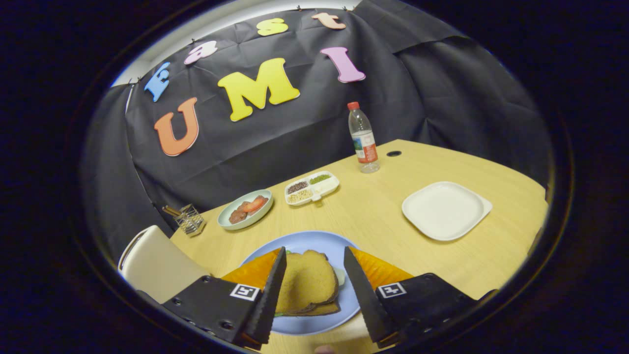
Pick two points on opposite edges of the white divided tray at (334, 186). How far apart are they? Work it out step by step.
Real span ~ 17.1 cm
Edge pixels: (285, 199), (336, 178)
Span in the image = sqrt((336 - 285)**2 + (199 - 178)**2) = 55 px
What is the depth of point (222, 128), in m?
0.621
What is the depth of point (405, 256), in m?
0.167
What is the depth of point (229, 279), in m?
0.074
